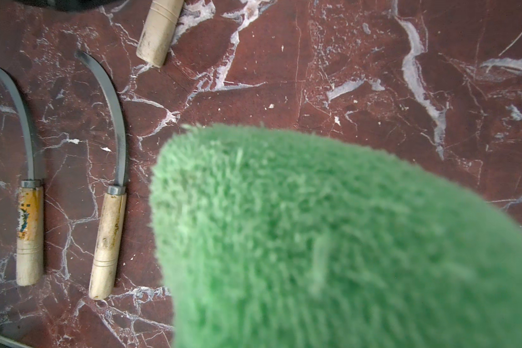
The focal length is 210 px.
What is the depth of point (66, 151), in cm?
28.0
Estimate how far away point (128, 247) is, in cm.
27.1
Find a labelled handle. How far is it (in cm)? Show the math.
Location: (113, 207)
Endpoints: (99, 299), (115, 194)
Size in the image = √((115 - 99)² + (299 - 194)²) = 106 px
True size ≈ 12.6 cm
Distance = focal length × true size / size in the image = 210 × 12.6 / 106 = 25.0 cm
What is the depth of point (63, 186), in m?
0.287
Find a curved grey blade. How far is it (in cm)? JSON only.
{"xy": [86, 58], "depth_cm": 25.7}
